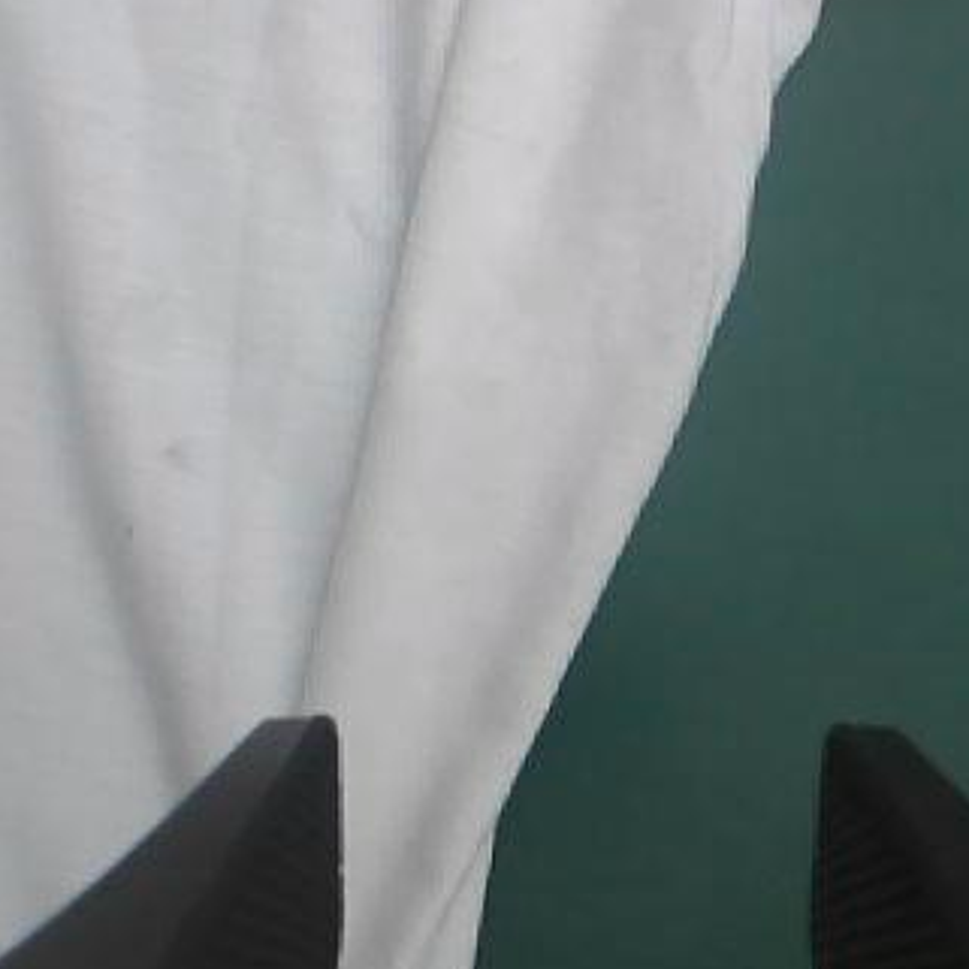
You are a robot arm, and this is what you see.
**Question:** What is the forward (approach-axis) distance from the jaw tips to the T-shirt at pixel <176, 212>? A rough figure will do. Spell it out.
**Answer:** one hundred forty-six millimetres

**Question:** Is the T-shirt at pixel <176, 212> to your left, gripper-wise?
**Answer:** yes

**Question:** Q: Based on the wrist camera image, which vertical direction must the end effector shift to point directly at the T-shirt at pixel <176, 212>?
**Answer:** up

